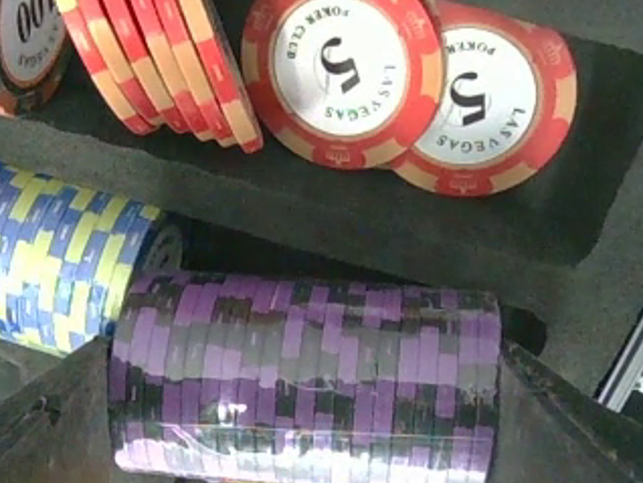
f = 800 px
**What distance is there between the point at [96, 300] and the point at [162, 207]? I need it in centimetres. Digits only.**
2.2

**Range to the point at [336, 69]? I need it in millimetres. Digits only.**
147

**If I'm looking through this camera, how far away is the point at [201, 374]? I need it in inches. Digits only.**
5.2

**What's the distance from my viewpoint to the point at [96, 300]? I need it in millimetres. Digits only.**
145

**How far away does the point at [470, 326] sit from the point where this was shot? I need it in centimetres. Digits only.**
13.5

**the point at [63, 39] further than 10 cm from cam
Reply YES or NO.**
YES

